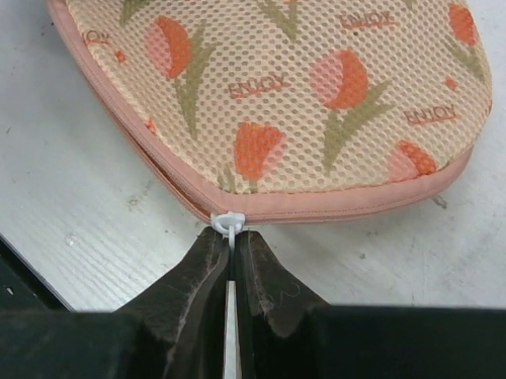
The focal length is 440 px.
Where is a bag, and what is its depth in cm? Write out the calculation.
Pixel: (269, 64)
Endpoints: (90, 83), (491, 83)
Span in the image = 491 - 90 = 401 px
Actual span ≈ 15.8 cm
Depth = focal length · actual span / span in the image = 440 · 15.8 / 401 = 17.3 cm
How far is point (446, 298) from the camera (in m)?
0.20
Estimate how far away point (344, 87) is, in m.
0.16
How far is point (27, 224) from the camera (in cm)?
23.1
